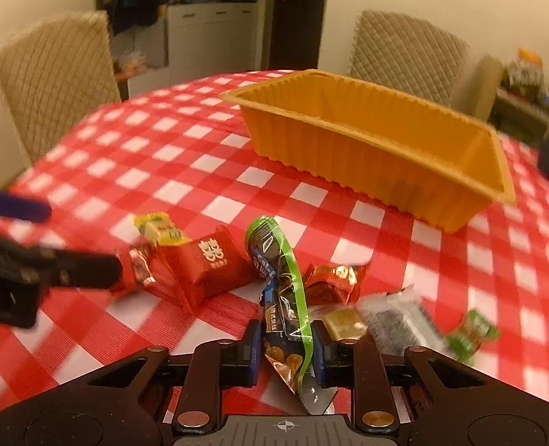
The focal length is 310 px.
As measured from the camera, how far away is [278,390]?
0.146 metres

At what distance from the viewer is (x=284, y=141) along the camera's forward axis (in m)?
0.288

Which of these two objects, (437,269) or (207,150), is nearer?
(437,269)

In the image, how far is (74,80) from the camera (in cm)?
75.3

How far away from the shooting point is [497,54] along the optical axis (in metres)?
0.939

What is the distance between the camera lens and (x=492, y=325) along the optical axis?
0.538 feet

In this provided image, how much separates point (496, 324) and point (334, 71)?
145.1cm

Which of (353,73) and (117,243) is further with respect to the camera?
(353,73)

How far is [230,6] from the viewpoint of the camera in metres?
2.335

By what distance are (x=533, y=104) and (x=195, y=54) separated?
2.364m

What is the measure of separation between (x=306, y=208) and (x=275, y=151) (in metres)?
0.075

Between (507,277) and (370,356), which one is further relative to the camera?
(507,277)

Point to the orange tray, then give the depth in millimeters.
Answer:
(375, 147), 235 millimeters

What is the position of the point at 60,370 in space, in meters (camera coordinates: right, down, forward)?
(-0.128, 0.083, 0.139)

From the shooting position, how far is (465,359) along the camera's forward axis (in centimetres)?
15.0

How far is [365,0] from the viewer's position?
1107 mm

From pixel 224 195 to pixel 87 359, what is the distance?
0.175 meters

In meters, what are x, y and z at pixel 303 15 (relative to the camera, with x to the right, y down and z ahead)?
(0.271, -2.096, 2.656)
